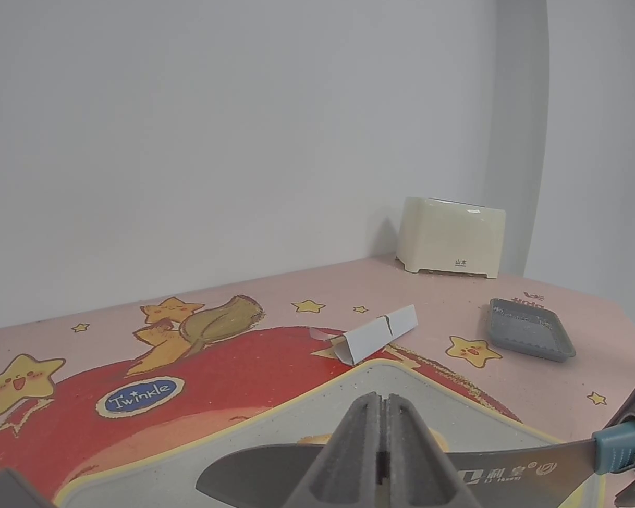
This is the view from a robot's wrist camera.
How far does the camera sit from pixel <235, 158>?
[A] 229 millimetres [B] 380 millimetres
[B] 380 millimetres
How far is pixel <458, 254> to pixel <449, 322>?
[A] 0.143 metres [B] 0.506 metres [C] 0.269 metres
[C] 0.269 metres
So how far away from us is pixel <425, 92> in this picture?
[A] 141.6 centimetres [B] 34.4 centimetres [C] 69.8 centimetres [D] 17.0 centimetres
[C] 69.8 centimetres
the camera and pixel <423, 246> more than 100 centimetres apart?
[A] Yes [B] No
[B] No
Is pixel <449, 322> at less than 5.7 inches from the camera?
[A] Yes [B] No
[B] No
